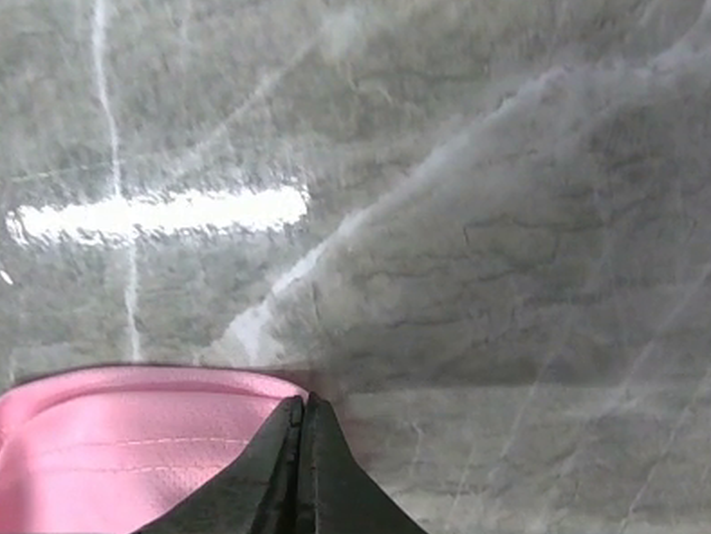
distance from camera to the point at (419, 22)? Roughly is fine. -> Roughly 118 millimeters from the viewpoint.
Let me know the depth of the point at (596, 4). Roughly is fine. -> 113 millimeters or so.
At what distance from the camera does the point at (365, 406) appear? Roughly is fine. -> 158 millimeters, roughly.
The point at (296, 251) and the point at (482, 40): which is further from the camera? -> The point at (296, 251) is the farther one.
